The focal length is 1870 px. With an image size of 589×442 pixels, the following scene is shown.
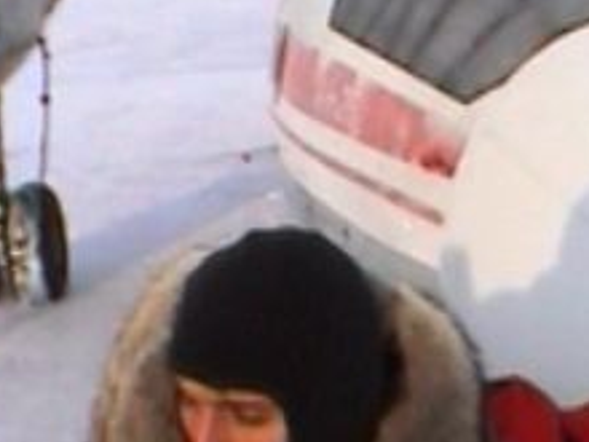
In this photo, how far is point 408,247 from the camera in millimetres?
5121

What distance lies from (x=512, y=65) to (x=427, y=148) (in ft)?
1.18

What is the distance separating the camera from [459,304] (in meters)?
4.70

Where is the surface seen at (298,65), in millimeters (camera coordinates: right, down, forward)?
(15, -544, 6580)

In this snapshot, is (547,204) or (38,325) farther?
(38,325)

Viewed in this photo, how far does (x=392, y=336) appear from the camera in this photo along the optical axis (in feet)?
7.27

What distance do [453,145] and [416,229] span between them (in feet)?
0.93

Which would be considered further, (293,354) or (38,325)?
(38,325)

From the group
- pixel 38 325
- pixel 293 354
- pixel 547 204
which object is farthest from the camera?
pixel 38 325

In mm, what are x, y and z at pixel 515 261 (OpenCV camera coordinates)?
(529, 97, 4475)

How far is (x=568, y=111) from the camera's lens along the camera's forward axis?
4.58 meters

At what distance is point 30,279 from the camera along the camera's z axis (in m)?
10.3

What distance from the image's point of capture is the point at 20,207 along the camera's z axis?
10.2 m

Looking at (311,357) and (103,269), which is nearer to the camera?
(311,357)

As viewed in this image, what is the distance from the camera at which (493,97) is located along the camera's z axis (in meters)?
4.84

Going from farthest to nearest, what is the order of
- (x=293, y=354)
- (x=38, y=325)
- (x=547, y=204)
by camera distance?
(x=38, y=325) → (x=547, y=204) → (x=293, y=354)

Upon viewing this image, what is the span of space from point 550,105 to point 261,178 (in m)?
9.55

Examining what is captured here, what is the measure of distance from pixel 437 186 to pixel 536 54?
1.43 ft

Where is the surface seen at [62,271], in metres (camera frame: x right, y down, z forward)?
(-1.23, 0.27, 10.30)

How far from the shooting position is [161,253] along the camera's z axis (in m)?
11.7

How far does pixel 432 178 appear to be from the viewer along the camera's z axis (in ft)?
16.4

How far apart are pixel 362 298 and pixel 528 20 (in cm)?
301

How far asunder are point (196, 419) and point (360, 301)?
23 centimetres
